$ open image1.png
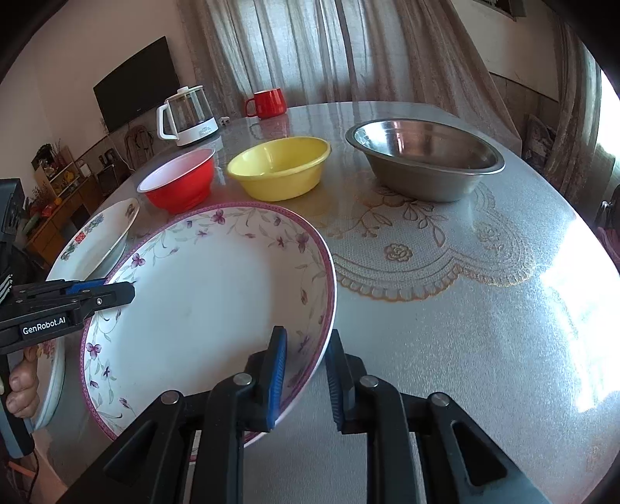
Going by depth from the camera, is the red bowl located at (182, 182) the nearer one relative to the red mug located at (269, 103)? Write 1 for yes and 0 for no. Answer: 1
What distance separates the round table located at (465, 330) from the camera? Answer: 12 cm
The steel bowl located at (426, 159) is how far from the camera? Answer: 24 cm
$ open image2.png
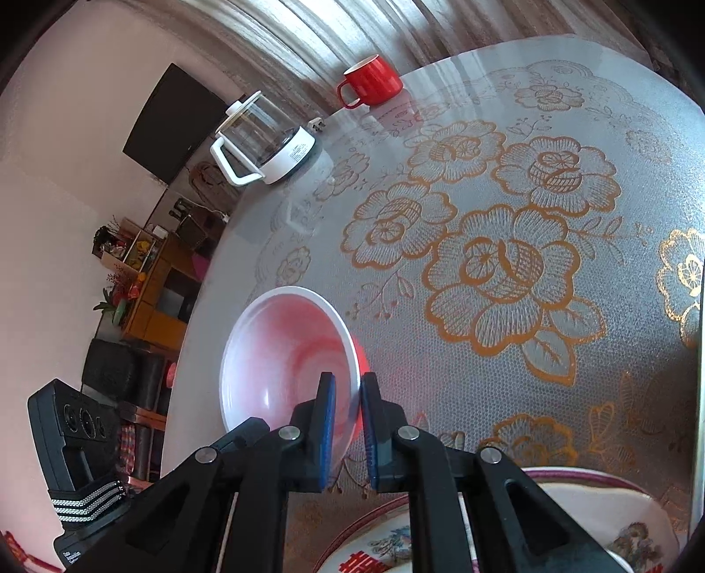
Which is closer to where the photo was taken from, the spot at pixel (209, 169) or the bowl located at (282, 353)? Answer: The bowl located at (282, 353)
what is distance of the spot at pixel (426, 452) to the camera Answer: 7 cm
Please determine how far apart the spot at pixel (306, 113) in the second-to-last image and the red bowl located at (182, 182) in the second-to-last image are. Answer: 47 cm
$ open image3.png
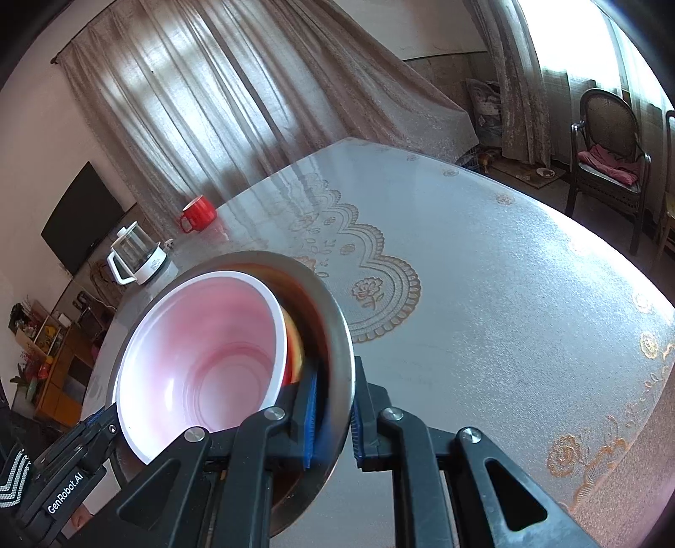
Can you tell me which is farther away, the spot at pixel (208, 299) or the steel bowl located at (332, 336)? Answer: The spot at pixel (208, 299)
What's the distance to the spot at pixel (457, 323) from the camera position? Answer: 19 cm
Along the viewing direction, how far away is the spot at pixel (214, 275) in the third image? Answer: 14 cm
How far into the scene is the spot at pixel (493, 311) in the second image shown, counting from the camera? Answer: 14 cm
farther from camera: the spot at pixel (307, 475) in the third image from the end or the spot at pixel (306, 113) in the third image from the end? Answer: The spot at pixel (306, 113) in the third image from the end
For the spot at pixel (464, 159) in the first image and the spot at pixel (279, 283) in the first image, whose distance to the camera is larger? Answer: The spot at pixel (464, 159) in the first image
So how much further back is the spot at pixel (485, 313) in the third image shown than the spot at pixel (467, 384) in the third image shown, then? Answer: 3 cm
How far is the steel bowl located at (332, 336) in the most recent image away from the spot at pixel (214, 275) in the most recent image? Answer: 8 cm
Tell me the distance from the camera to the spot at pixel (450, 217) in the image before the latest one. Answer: 19 cm
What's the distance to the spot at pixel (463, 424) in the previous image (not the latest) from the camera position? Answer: 13 cm
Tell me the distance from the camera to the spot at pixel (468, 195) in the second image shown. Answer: 19 cm
